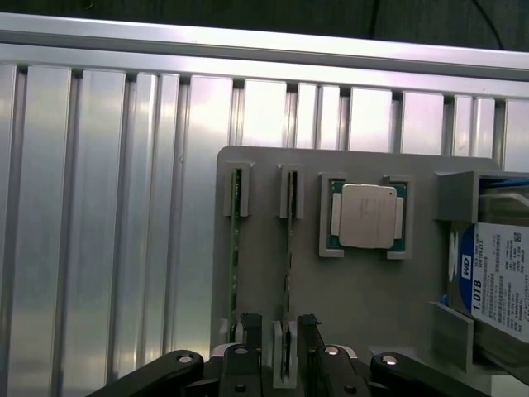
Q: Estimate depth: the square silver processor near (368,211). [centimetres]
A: Maybe 22.0 cm.
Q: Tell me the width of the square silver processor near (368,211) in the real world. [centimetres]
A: Something like 3.8 cm.
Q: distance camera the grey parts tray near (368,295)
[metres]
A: 0.234 m from the camera.
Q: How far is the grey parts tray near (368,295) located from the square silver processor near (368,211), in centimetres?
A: roughly 6.3 cm
